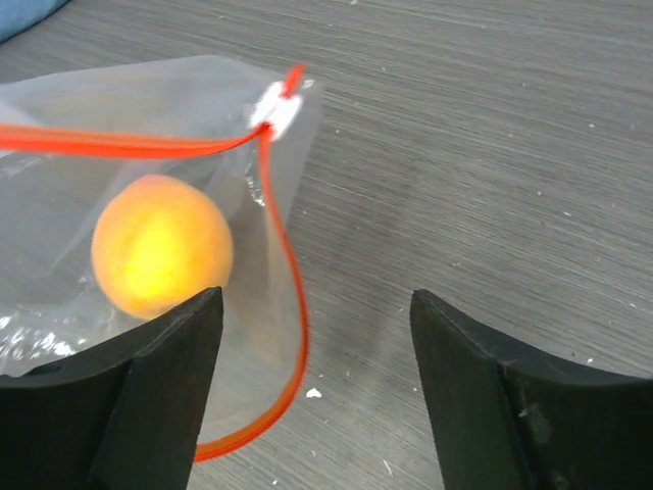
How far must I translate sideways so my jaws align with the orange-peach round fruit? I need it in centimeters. left by 7.9 centimetres
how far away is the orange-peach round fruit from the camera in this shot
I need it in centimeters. 20.3 centimetres
